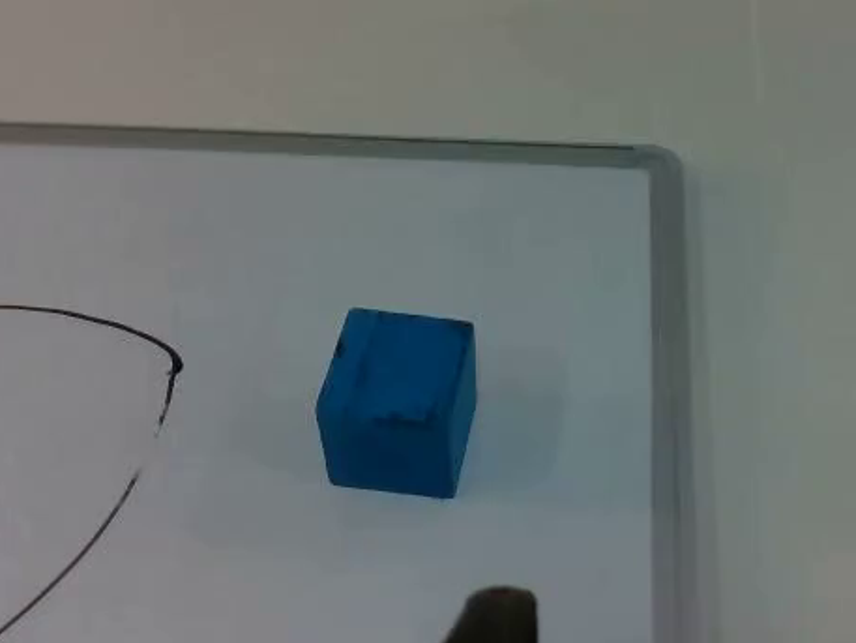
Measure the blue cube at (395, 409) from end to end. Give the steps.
Real size ≈ 6.9 cm
Edge pixels: (385, 490), (407, 313)
Apparent size = √((407 − 385)² + (490 − 313)²) = 178 px
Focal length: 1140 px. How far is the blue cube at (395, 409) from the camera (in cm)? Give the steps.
Depth = focal length × real size / apparent size = 1140 × 6.9 / 178 = 44.2 cm
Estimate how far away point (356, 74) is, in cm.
63.3
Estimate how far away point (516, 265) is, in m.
0.53
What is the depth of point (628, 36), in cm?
66.5
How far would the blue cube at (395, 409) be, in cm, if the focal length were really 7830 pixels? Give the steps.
Depth = focal length × real size / apparent size = 7830 × 6.9 / 178 = 303.5 cm
